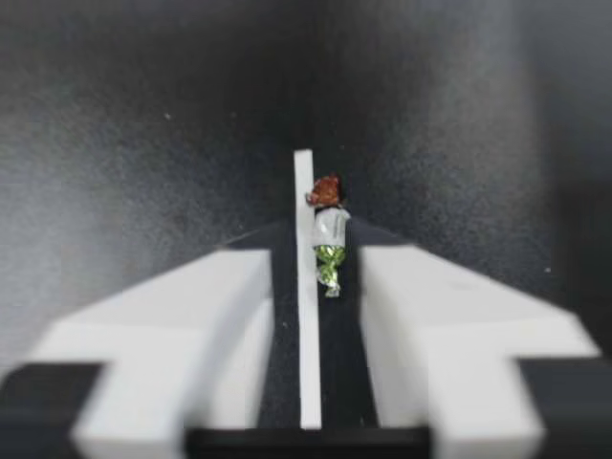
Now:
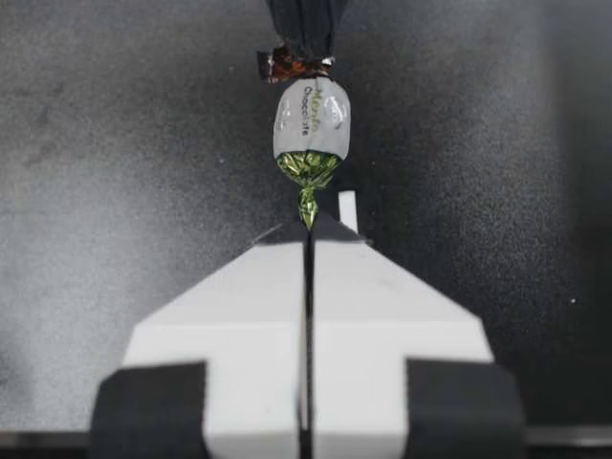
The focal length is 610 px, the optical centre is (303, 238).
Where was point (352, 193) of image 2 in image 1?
[308, 152]
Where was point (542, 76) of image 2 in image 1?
[515, 36]
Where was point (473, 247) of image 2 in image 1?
[440, 211]
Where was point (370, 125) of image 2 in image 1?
[330, 82]
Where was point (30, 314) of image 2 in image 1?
out of view
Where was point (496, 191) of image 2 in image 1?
[465, 153]
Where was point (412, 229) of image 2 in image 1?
[373, 192]
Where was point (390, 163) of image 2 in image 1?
[351, 122]
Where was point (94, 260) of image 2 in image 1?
[14, 220]
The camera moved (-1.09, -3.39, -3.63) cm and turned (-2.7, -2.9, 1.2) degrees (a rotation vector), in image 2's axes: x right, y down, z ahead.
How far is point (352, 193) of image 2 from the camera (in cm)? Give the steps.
Match in image 1: (308, 152)
Lens distortion: small
With the camera's turn undone = (308, 152) rotated by (2.7, 2.9, -1.2) degrees = (337, 122)
Parallax in y = 122 - 193 = -71 px
Pixels from centre = 122 - 238 = -116 px
Depth = (focal length * move down - pixels from centre * move ahead) / parallax = (610 * (-3.39) - (-116) * (-3.63)) / (-71) = (-2067.9 - 421.08) / (-71) = -2488.98 / (-71) = 35.1 cm
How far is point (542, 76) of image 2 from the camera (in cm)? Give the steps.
Match in image 1: (515, 36)
Lens distortion: small
With the camera's turn undone = (515, 36) rotated by (2.7, 2.9, -1.2) degrees = (550, -6)
Parallax in y = -6 - 76 = -82 px
Pixels from centre = -6 - 238 = -244 px
Depth = (focal length * move down - pixels from centre * move ahead) / parallax = (610 * (-3.39) - (-244) * (-3.63)) / (-82) = (-2067.9 - 885.72) / (-82) = -2953.62 / (-82) = 36.0 cm
